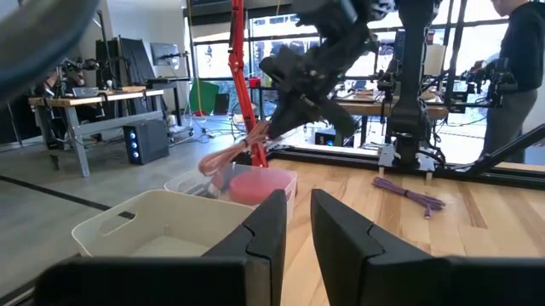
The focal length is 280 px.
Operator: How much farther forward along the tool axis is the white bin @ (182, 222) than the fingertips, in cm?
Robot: 26.4 cm along the approach axis.
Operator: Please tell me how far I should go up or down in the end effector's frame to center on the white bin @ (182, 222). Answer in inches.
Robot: The gripper should go 7.2 in down.
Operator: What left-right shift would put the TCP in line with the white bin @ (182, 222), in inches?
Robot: It comes to 6.0 in to the left.
